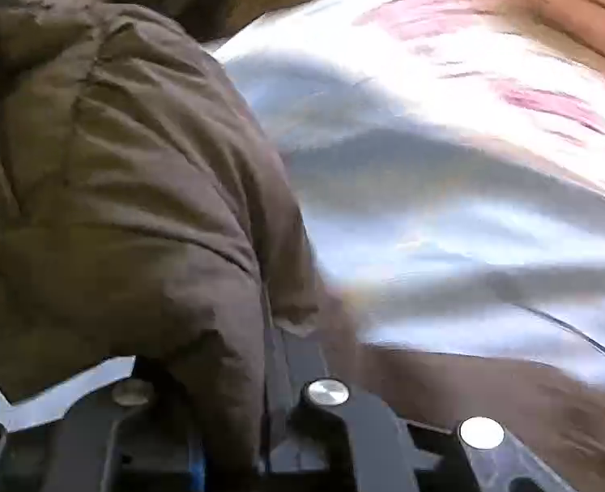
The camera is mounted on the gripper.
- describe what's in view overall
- A puffy brown padded garment fills the left side, right up against the dark gripper parts along the bottom. Behind it on the right is a blurry, brightly lit pale surface with some pink marks near the top.
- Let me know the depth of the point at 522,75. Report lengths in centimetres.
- Somewhere near 61.2 centimetres.
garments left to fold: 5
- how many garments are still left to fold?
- There are 5 garments left to fold.
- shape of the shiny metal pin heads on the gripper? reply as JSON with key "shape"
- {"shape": "round"}
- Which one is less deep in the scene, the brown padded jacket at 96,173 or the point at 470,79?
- Closer: the brown padded jacket at 96,173
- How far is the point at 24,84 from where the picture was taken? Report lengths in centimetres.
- Estimated at 7.6 centimetres.
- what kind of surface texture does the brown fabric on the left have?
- It's puffy and quilted-looking, with lots of creases and wrinkles.
